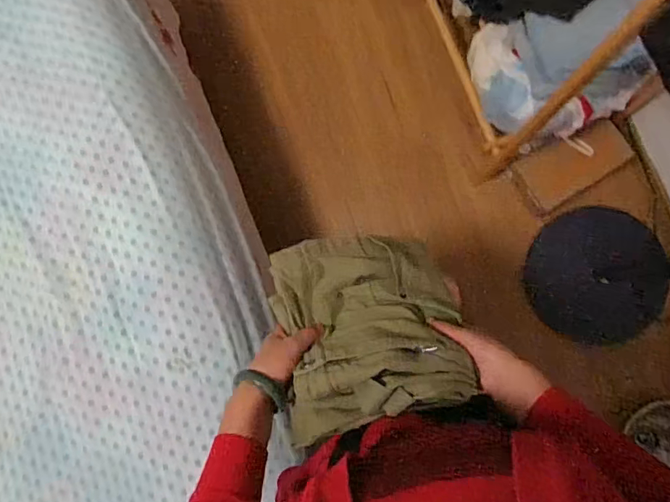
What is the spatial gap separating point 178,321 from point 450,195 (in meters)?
0.85

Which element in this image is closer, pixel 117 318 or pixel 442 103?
pixel 117 318

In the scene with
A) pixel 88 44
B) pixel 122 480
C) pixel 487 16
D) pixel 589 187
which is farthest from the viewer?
pixel 589 187

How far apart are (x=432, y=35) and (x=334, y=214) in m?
0.61

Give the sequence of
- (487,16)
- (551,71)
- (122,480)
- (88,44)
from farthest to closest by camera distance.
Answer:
(487,16), (551,71), (88,44), (122,480)

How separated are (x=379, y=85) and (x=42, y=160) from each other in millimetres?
925

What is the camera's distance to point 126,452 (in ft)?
2.79

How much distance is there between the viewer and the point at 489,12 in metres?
1.18

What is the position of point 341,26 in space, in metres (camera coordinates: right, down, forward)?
(0.023, -0.698, 1.540)

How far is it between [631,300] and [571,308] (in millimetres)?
155

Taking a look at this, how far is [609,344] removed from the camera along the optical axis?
1.32m

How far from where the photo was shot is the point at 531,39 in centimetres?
108.6

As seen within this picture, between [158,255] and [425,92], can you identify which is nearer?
[158,255]

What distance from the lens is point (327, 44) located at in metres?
1.54

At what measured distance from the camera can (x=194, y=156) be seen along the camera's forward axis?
0.97 meters

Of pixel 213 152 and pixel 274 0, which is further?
pixel 274 0

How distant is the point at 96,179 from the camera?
88.1cm

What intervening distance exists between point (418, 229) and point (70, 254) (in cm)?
90.4

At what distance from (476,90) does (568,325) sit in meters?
0.72

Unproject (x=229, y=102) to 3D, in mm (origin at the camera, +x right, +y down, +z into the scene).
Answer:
(-334, -476, 1606)

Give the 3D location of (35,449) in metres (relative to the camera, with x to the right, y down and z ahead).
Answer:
(-0.509, 0.339, 0.866)

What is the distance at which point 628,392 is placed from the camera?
128.5 centimetres

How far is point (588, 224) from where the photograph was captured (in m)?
1.35
